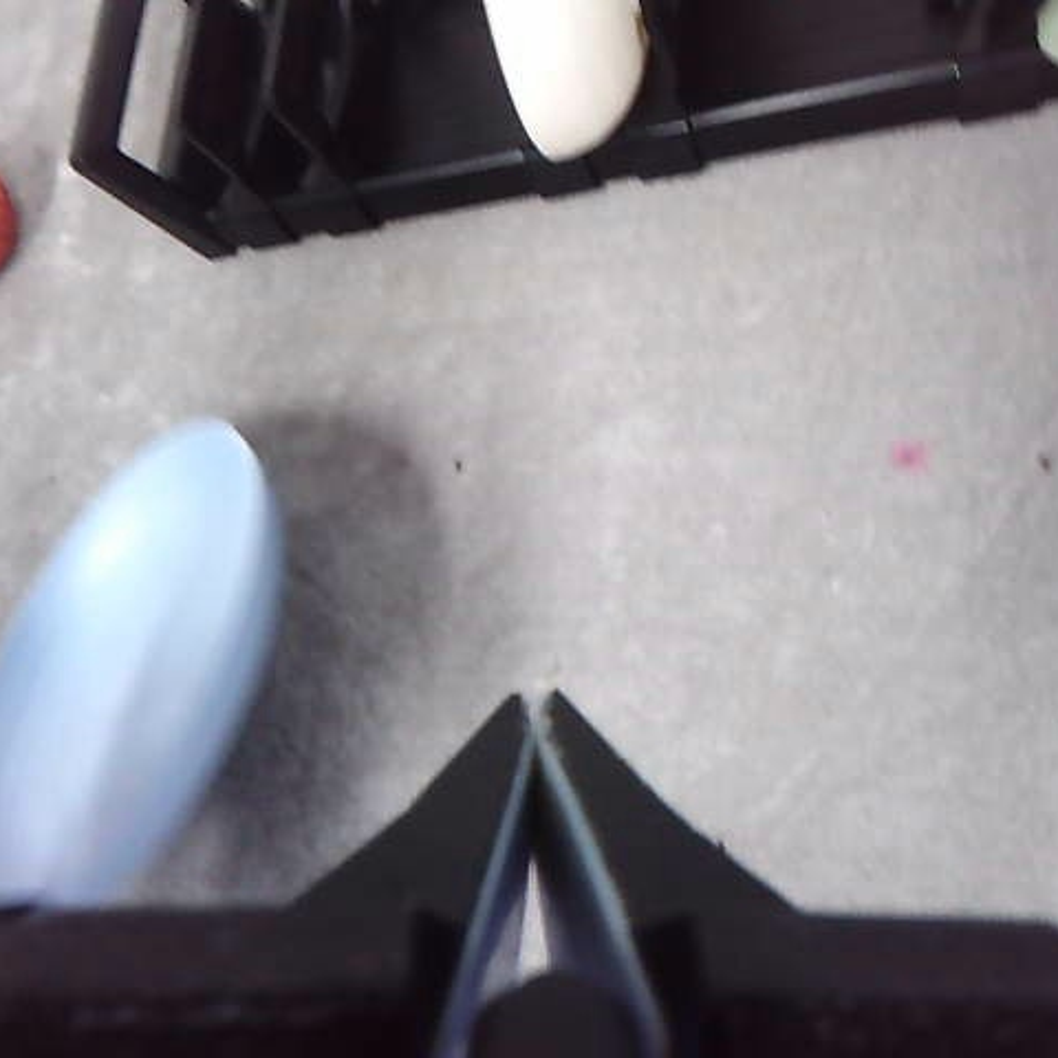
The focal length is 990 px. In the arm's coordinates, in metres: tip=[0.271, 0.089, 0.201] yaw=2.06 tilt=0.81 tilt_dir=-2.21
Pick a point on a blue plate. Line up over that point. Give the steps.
Blue plate: pixel (137, 644)
Going straight down, the gripper lands at: (790, 812)
Gap right in the picture ≈ -0.225 m
Gap up in the picture ≈ 0.059 m
Picture right, in the arm's axes = (cos(yaw), sin(yaw)) = (cos(2.06), sin(2.06)) = (-0.470, 0.883)
Picture up, in the arm's axes = (-sin(yaw), cos(yaw)) = (-0.883, -0.470)
Move = gap right × picture right + gap up × picture up = -0.225 × (-0.470, 0.883) + 0.059 × (-0.883, -0.470) = (0.054, -0.226) m
Goal = tip + move = (0.271, 0.089) + (0.054, -0.226) = (0.325, -0.137) m
Distance to move = √(0.054² + (-0.226)²) = 0.232 m
Lined up already (within 0.02 m)? 0.232 ≥ 0.02, so no
